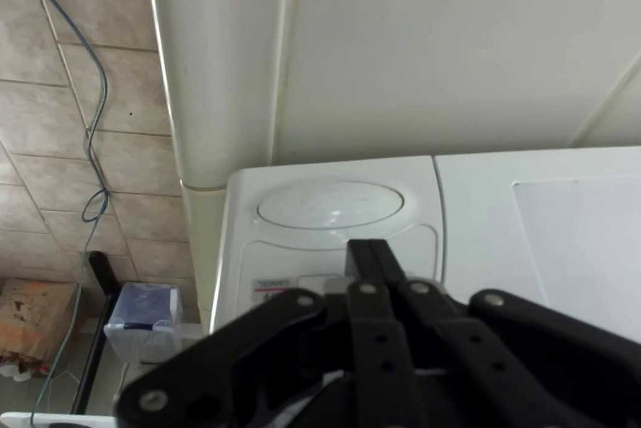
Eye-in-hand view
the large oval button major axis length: 65 millimetres
